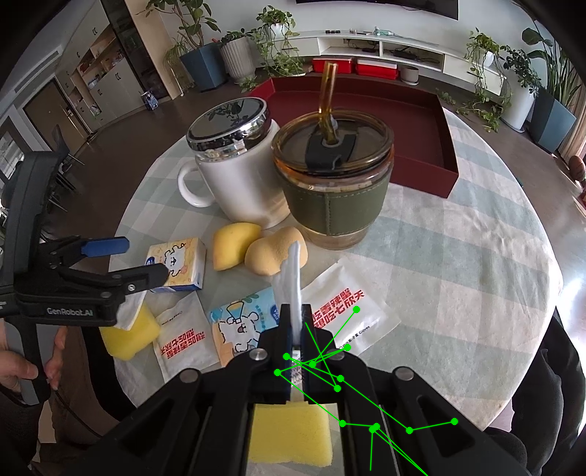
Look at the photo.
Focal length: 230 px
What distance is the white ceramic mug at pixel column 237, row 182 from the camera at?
Maybe 176 mm.
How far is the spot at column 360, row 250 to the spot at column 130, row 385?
Around 300 mm.
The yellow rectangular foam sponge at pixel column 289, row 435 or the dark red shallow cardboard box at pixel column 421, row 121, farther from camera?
The dark red shallow cardboard box is further.
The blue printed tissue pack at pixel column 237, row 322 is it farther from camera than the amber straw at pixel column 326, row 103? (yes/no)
Yes.
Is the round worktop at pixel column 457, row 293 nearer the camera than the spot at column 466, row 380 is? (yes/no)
No.
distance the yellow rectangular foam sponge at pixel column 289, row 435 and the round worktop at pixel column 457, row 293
Just about 193 mm.
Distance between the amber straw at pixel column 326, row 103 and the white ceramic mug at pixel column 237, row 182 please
Around 97 mm, point to point.
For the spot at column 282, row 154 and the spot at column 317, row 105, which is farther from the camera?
That's the spot at column 317, row 105.
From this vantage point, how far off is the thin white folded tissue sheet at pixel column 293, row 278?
Around 117 mm.
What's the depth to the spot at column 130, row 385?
Somewhere near 176 mm.
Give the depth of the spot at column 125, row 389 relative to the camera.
Its depth is about 173 mm.
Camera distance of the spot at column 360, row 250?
Close to 211 mm.
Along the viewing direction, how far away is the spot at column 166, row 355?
The depth is 185 mm.
